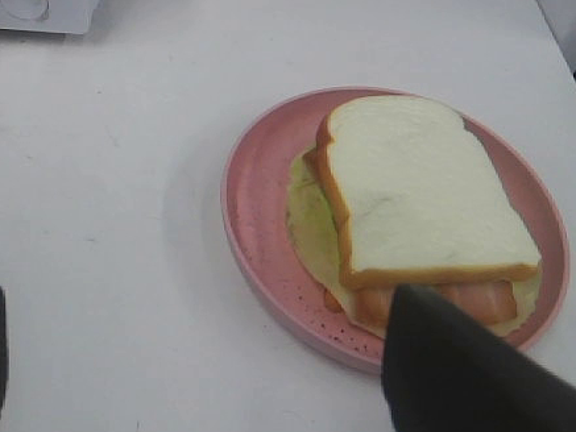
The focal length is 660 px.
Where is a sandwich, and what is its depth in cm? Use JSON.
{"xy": [397, 198], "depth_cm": 38.6}
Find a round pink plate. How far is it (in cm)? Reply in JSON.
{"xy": [282, 132], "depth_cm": 45.8}
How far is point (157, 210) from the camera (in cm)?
43.3
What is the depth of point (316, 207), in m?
0.411
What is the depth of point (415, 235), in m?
0.372
